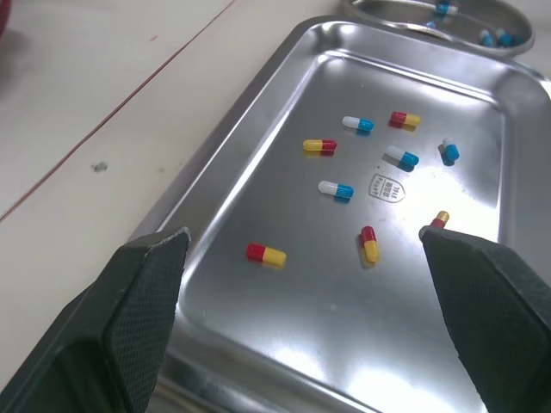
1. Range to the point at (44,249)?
I'd say 179mm.
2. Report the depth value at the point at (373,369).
The depth is 157mm.
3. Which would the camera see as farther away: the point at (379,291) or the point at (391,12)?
I think the point at (391,12).
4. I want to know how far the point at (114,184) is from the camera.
206mm, roughly.
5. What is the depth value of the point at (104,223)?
Its depth is about 190mm.
